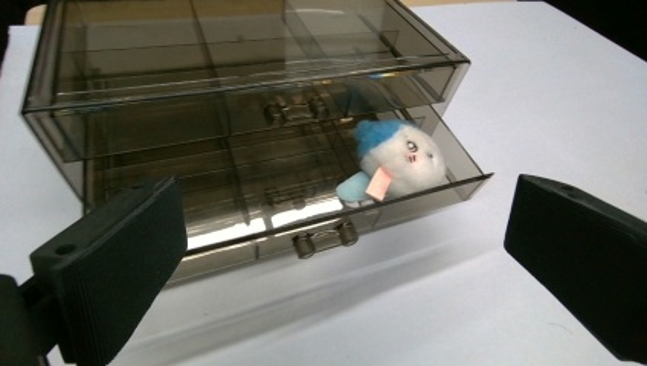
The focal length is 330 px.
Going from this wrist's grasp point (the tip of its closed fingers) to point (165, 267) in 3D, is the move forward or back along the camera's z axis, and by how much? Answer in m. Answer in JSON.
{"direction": "back", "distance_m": 0.032}

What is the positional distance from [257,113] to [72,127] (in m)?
0.085

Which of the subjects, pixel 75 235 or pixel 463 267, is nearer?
pixel 75 235

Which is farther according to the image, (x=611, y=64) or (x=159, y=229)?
(x=611, y=64)

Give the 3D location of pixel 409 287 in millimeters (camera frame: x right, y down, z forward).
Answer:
(57, 69, 220)

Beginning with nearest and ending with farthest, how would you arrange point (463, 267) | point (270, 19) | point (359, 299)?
point (359, 299) → point (463, 267) → point (270, 19)

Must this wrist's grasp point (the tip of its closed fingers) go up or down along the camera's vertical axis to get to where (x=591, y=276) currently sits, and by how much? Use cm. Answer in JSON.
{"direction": "down", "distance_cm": 1.8}

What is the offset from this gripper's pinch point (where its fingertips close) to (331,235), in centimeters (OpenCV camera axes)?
(-0.5, 2.6, 6.8)

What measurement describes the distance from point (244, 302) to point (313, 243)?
6.5 cm

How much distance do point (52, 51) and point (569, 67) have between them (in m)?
0.565

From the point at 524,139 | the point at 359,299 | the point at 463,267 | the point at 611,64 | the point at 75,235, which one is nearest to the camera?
the point at 75,235

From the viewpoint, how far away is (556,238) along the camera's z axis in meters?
0.079

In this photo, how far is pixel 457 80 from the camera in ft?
0.722

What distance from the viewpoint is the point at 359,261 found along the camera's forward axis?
0.227 m

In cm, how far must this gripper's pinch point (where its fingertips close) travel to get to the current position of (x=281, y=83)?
8.8

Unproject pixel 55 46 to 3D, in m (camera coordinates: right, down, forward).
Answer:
(-0.139, -0.071, 0.171)

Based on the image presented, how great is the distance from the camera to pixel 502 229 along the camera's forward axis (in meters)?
0.261

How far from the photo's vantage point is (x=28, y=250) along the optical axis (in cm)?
20.2

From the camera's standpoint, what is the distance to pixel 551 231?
0.080 meters

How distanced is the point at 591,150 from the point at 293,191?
32.0cm

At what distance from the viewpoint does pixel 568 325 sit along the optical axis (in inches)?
8.60

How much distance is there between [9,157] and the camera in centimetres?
24.0

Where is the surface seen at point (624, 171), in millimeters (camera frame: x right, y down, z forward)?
(302, -12, 330)

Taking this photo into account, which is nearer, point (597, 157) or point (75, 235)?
point (75, 235)

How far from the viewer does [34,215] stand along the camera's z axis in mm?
216

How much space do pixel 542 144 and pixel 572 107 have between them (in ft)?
0.340

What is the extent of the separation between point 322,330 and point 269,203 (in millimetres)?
90
